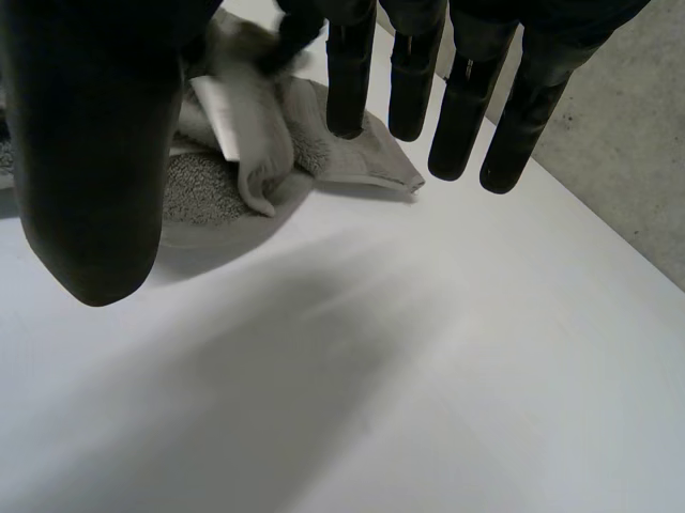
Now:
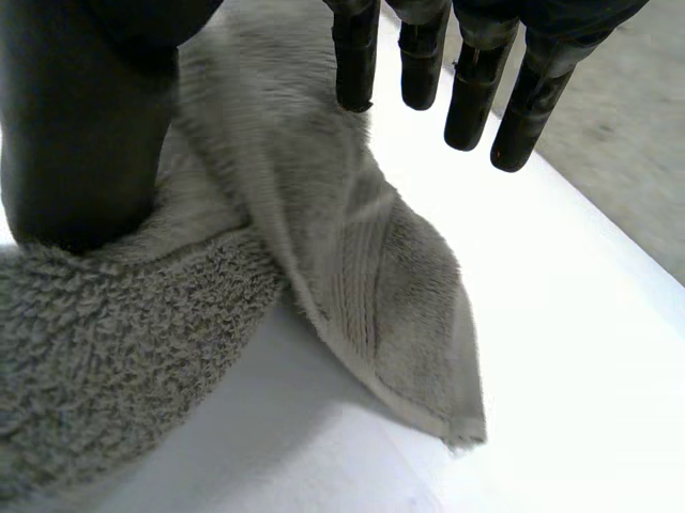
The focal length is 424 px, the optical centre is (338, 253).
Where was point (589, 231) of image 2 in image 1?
[554, 205]
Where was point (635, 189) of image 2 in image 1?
[597, 170]
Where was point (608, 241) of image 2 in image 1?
[572, 213]
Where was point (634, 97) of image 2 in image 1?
[592, 91]
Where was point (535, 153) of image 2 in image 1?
hidden
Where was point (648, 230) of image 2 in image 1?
[609, 205]
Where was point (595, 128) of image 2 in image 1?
[562, 119]
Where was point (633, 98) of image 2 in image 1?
[591, 92]
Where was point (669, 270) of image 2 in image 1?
[628, 240]
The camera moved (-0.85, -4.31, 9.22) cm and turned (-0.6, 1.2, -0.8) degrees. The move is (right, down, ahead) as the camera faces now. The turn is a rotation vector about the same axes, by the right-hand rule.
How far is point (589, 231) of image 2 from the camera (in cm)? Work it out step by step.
In image 1: (554, 205)
Lens distortion: small
With the camera's turn undone = (554, 205) rotated by (0.6, -1.2, 0.8) degrees = (544, 204)
Shift in x = 544 − 589 = -45 px
Pixels from centre = 544 − 338 = 206 px
Depth = (focal length × move right − pixels from centre × move ahead) / shift = (424 × (-0.85) − 206 × 9.22) / (-45) = (-360.4 − 1899.32) / (-45) = -2259.72 / (-45) = 50.2 cm
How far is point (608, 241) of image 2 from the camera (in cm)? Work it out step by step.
In image 1: (572, 213)
Lens distortion: small
With the camera's turn undone = (572, 213) rotated by (0.6, -1.2, 0.8) degrees = (561, 212)
Shift in x = 561 − 608 = -47 px
Pixels from centre = 561 − 338 = 223 px
Depth = (focal length × move right − pixels from centre × move ahead) / shift = (424 × (-0.85) − 223 × 9.22) / (-47) = (-360.4 − 2056.06) / (-47) = -2416.46 / (-47) = 51.4 cm
